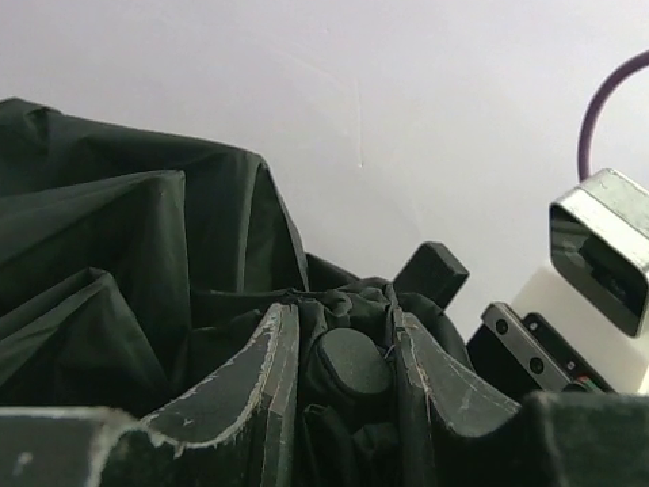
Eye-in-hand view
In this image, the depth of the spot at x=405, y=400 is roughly 9.7 centimeters.
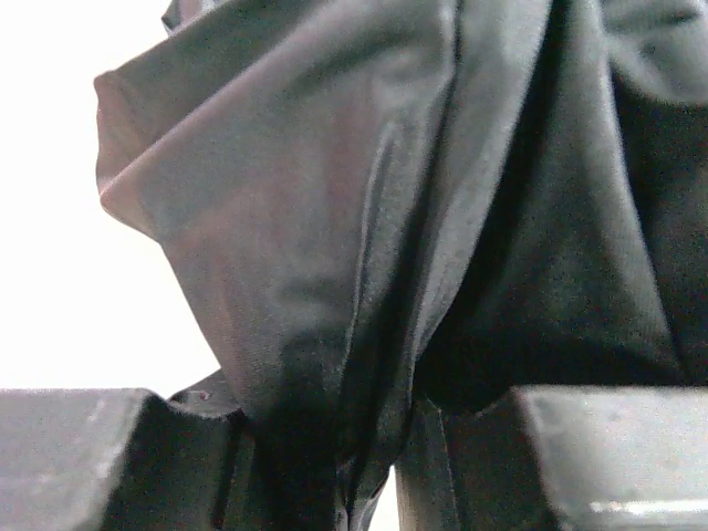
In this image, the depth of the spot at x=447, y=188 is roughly 7.7 centimeters.
